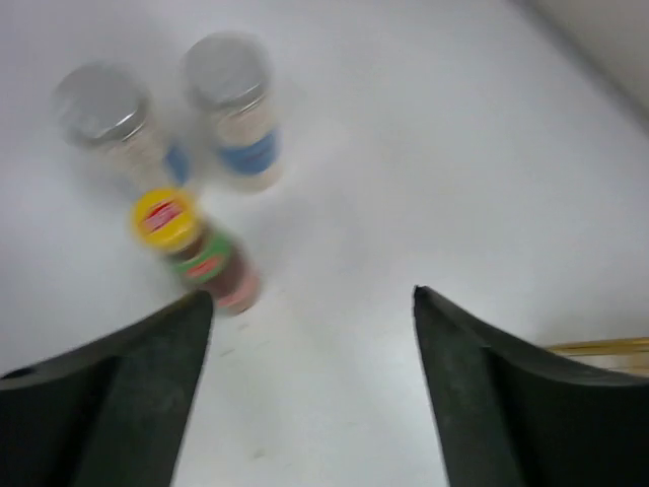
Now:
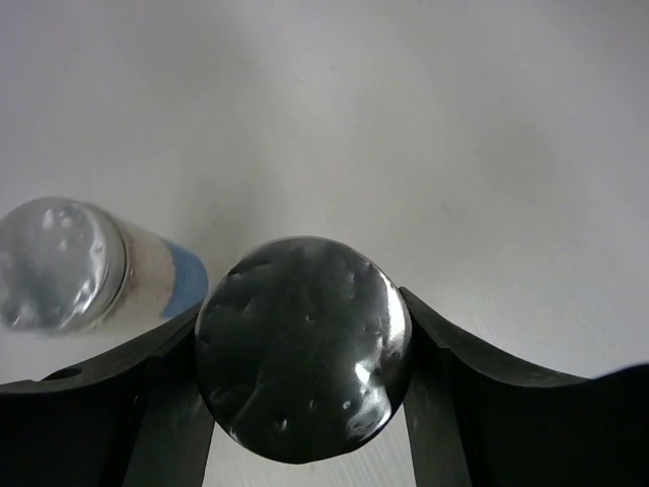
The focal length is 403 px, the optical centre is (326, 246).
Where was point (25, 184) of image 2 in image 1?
[1, 156]
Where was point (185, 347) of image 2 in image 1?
on the gripper
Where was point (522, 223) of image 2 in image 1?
[376, 125]
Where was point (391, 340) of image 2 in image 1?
moved
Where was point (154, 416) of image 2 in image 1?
on the gripper
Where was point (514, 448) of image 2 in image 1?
on the gripper
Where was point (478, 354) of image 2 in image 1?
on the gripper
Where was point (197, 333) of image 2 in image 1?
on the gripper
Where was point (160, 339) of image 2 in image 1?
on the gripper
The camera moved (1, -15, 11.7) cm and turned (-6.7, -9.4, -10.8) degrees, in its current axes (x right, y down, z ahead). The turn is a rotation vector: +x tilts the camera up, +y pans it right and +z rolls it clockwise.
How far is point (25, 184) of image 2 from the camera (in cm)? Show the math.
In image 1: (1, 156)
Lens distortion: small
Without the rotation = (1, 156) rotated by (6.7, 9.4, 10.8) degrees = (112, 67)
Disparity in y = 67 - 184 = -117 px
Pixels from centre = 67 - 246 = -179 px
Depth = (focal length * move down - pixels from centre * move ahead) / disparity = (403 * (-15) - (-179) * 11.7) / (-117) = (-6045 - (-2094.3)) / (-117) = -3950.7 / (-117) = 33.8 cm
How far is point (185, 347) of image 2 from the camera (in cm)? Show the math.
In image 1: it moves with the camera, so can't triangulate
Estimated depth: about 9.9 cm
